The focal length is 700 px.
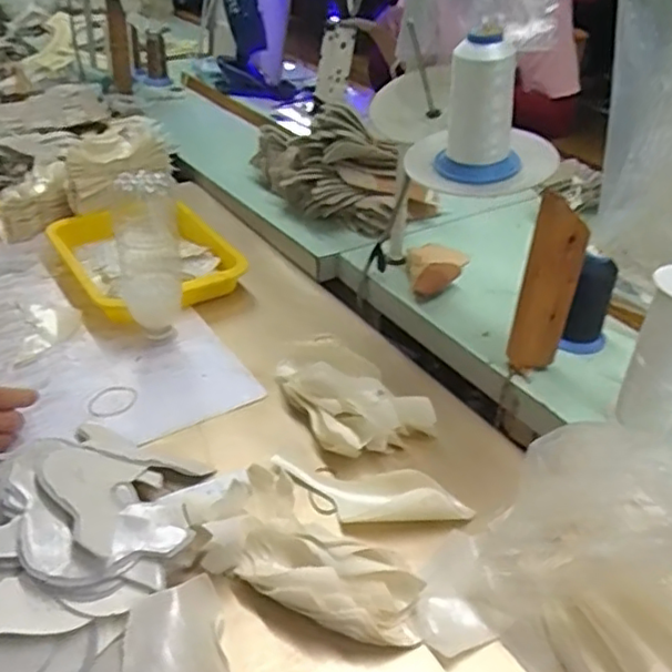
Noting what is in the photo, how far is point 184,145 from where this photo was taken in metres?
1.159

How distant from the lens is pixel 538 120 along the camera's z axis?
4.304 feet

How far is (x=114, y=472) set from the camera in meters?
0.569

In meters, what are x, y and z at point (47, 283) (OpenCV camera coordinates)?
(-0.358, -0.065, 0.862)

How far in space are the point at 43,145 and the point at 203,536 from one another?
0.716 m

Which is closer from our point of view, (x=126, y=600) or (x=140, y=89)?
(x=126, y=600)

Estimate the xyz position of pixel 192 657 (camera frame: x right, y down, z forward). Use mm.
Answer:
(-99, 222, 481)

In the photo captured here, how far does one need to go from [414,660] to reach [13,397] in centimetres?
41.1

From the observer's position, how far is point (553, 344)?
2.323 ft

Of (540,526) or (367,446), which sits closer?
(540,526)

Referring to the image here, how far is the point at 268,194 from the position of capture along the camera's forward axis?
105.5 centimetres

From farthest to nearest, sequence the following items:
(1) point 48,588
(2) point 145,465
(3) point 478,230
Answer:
(3) point 478,230 > (2) point 145,465 > (1) point 48,588

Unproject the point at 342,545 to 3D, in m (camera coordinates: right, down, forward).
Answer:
(0.005, 0.157, 0.524)

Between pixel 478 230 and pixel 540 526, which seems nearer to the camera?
pixel 540 526

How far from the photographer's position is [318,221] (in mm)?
961

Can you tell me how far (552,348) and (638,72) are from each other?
370 millimetres

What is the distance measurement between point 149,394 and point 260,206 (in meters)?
0.435

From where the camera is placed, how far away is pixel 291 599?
505 millimetres

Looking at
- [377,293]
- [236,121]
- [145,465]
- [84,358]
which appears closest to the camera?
[145,465]

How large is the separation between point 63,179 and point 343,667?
710 millimetres

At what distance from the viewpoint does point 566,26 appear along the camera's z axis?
127.9cm

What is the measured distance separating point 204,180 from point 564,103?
26.98 inches

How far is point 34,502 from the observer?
1.706ft
